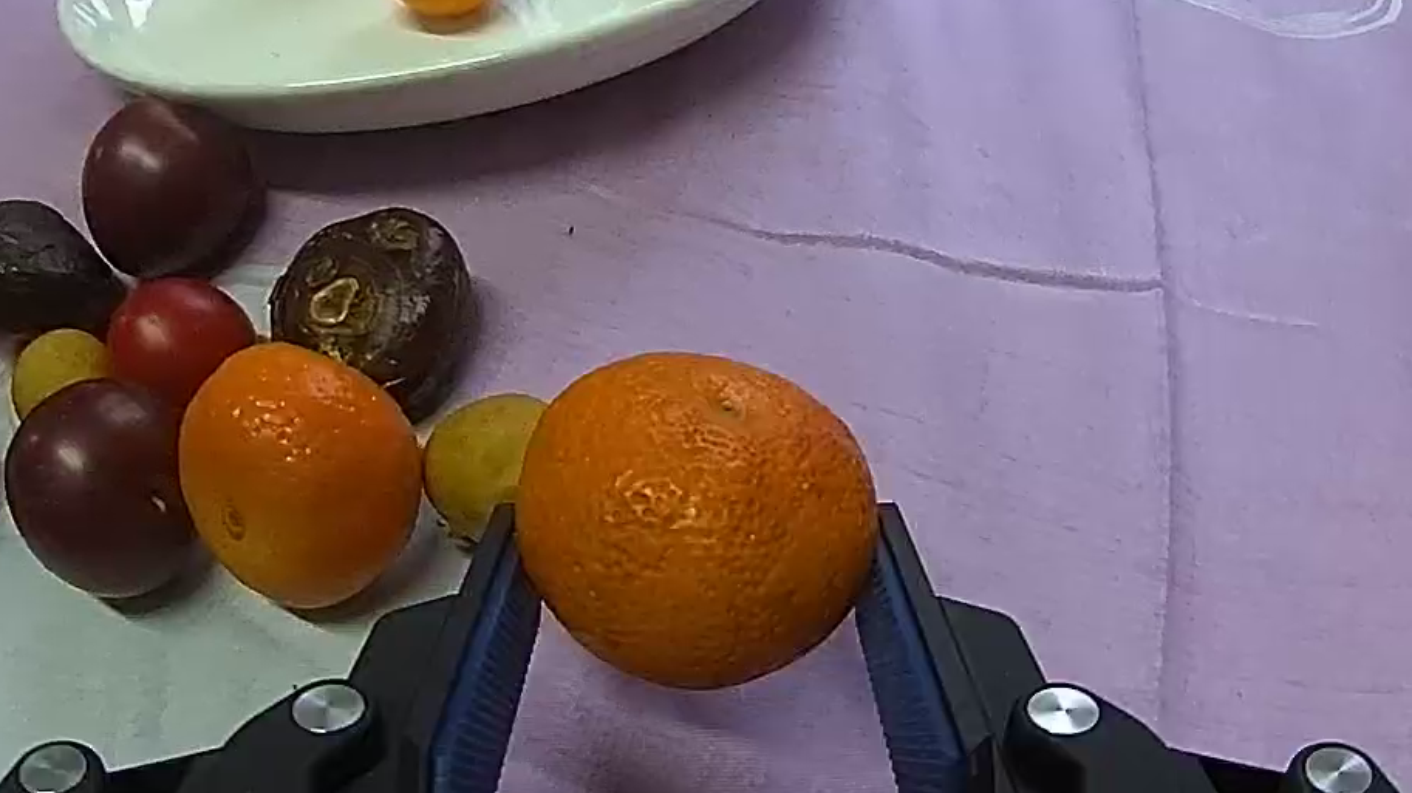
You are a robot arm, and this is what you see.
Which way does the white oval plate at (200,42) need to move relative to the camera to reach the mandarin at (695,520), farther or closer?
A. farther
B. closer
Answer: B.
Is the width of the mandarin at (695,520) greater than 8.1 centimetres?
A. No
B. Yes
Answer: A.
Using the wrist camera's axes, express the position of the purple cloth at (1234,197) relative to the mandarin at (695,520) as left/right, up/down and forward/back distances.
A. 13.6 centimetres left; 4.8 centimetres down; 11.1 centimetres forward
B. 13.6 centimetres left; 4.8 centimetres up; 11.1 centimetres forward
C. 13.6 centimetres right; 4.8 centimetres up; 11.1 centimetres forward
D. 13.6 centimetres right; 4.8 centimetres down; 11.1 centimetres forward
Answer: C.
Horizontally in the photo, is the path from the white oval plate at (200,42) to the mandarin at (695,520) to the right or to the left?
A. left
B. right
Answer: B.
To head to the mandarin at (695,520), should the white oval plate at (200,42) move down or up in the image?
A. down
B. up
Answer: A.
